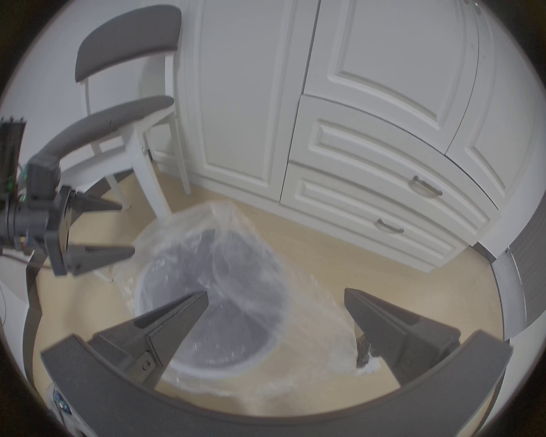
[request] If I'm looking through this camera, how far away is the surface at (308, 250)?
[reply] Its depth is about 52.4 cm.
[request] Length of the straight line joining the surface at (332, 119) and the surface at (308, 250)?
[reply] About 41.9 cm.
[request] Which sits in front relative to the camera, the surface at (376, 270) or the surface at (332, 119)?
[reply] I'd say the surface at (332, 119).
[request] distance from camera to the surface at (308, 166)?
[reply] The surface at (308, 166) sits about 41.5 cm away.
